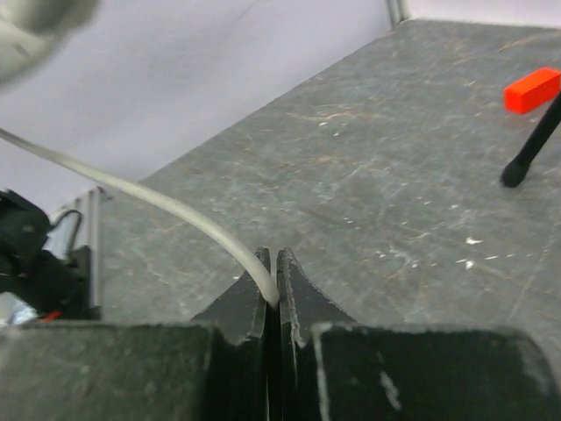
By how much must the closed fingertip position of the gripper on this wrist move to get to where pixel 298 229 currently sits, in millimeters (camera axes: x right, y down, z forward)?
(22, 4, 269)

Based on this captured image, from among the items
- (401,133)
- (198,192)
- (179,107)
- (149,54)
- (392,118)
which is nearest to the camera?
(401,133)

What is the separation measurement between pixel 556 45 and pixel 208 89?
1.843 feet

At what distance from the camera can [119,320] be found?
0.42m

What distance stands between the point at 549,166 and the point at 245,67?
1.871ft

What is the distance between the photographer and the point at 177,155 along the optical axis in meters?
0.78

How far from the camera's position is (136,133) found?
73.0cm

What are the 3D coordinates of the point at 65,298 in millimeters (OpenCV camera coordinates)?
(-264, 108, 460)

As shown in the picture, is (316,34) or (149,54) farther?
(316,34)

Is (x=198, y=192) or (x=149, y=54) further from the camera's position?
(x=149, y=54)

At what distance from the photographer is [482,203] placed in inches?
13.60

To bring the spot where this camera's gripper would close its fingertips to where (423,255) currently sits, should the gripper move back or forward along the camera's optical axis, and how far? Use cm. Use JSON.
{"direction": "forward", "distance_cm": 17.9}

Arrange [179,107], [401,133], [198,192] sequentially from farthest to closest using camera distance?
1. [179,107]
2. [198,192]
3. [401,133]

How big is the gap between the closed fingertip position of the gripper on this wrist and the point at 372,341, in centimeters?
11.7

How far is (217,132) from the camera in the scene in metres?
0.79

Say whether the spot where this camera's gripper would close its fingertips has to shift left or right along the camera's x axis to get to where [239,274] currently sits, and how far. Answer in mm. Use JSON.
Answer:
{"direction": "left", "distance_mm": 41}

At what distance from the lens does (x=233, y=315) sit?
0.270 feet

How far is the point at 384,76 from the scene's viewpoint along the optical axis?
608 millimetres

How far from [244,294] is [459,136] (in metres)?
0.41

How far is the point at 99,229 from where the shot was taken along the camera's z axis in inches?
24.06

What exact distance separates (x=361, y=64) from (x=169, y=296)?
52.0 centimetres

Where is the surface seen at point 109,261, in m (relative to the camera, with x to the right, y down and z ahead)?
(-0.239, 0.072, 0.525)

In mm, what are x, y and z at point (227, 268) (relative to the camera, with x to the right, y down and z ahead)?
(-58, 64, 417)

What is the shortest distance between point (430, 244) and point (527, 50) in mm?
355

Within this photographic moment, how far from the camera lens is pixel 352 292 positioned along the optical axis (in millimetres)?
329

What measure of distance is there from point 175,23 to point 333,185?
45.0 cm

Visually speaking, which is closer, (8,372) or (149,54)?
(8,372)
